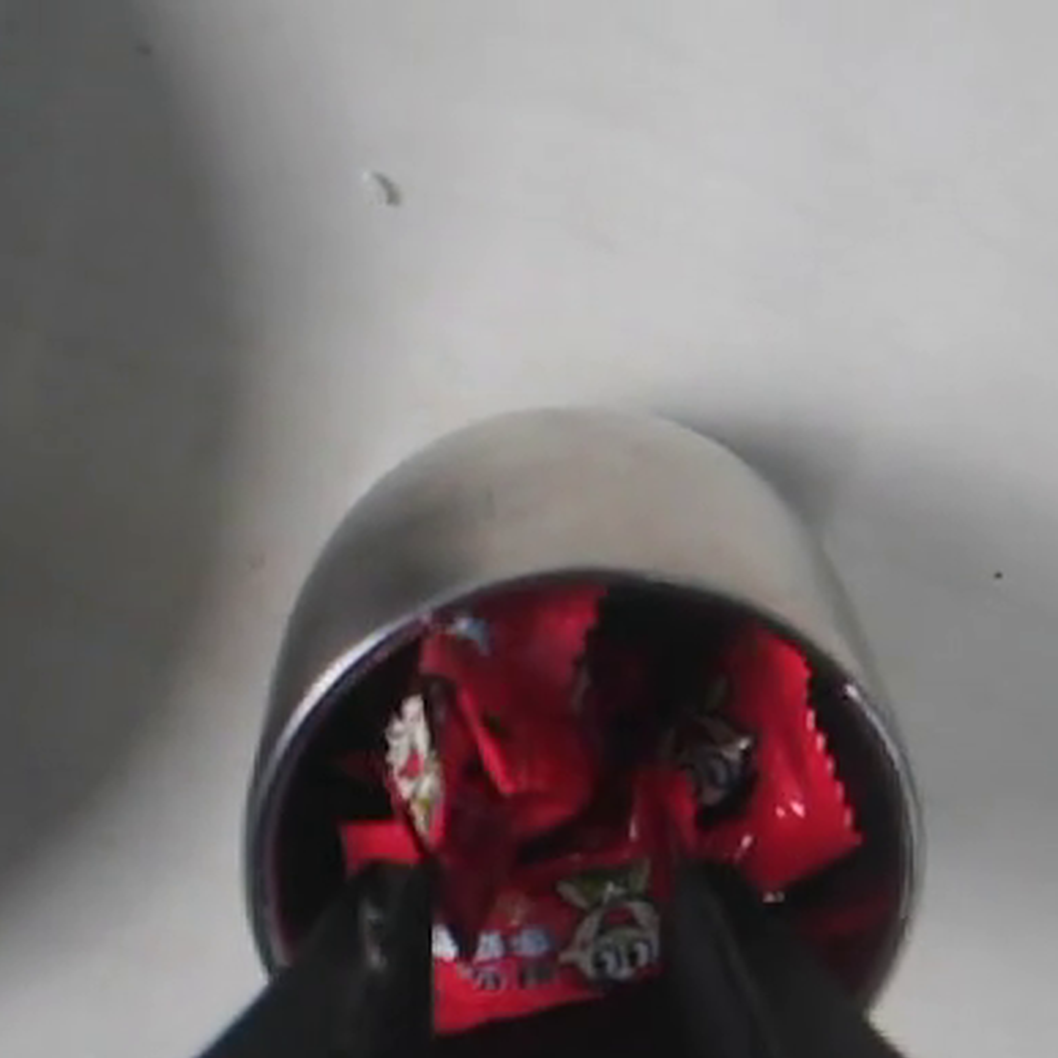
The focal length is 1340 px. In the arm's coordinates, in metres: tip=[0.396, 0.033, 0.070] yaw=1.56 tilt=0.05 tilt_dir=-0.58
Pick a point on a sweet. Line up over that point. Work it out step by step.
Sweet: pixel (526, 944)
Going straight down, the gripper lands at: (559, 839)
Error right in the image ≈ -0.003 m
Error up in the image ≈ -0.012 m
Image right, in the arm's axes = (cos(yaw), sin(yaw)) = (cos(1.56), sin(1.56)) = (0.011, 1.000)
Image up, in the arm's axes = (-sin(yaw), cos(yaw)) = (-1.000, 0.011)
Move = error right × image right + error up × image up = -0.003 × (0.011, 1.000) + (-0.012) × (-1.000, 0.011) = (0.012, -0.003) m
Target = tip + move = (0.396, 0.033) + (0.012, -0.003) = (0.408, 0.030) m
Distance to move = √(0.012² + (-0.003)²) = 0.012 m
Lined up already (within 0.02 m)? 0.012 < 0.02, so yes
